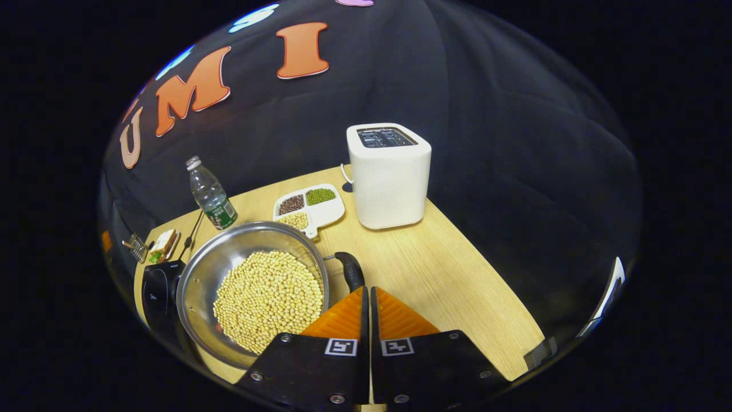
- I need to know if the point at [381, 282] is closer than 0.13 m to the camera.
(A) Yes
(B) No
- B
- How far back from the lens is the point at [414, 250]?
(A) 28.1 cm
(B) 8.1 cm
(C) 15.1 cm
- A
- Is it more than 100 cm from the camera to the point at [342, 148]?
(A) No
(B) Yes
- A
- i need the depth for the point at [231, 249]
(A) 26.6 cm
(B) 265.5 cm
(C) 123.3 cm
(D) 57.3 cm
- A
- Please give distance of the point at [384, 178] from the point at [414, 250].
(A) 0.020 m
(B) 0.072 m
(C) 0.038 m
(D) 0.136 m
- D
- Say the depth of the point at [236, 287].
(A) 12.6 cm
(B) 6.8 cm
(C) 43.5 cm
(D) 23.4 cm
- D
